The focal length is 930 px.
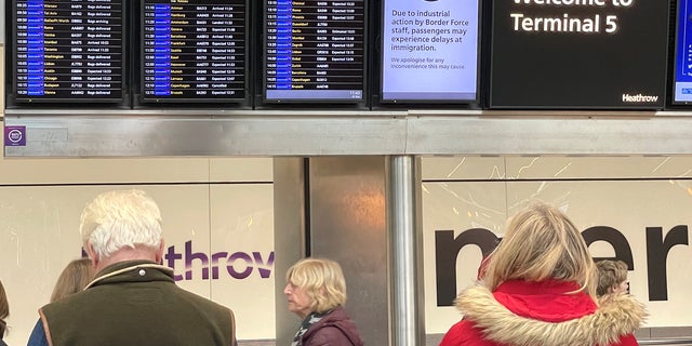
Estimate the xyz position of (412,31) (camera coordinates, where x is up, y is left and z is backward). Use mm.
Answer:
(637, -300, -4215)

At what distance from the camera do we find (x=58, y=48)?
12.8 feet

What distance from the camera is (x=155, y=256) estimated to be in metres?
2.33

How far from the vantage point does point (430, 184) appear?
762cm

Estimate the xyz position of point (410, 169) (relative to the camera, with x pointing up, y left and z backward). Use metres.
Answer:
(0.02, -0.29, -4.25)

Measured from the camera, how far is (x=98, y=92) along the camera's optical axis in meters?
3.93

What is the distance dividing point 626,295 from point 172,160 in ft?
17.2

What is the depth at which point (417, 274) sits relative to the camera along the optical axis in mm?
4250

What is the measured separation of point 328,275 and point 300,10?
1.17 m

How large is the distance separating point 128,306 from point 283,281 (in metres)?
3.21

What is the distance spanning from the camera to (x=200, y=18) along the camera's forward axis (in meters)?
4.02

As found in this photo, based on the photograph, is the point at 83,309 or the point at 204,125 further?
the point at 204,125

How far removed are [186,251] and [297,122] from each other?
330 centimetres

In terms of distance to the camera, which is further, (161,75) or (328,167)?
(328,167)

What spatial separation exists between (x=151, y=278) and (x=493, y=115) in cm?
243

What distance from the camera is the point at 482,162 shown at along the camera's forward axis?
25.1ft

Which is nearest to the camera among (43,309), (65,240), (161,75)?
(43,309)

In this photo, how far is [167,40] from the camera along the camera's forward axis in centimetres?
397

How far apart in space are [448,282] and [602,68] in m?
3.31

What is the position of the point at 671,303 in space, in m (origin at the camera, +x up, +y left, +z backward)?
(-1.07, -2.68, -7.69)

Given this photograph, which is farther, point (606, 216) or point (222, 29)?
point (606, 216)

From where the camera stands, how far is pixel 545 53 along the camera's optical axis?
14.2ft

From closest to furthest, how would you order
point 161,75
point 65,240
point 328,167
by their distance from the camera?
point 161,75 < point 328,167 < point 65,240
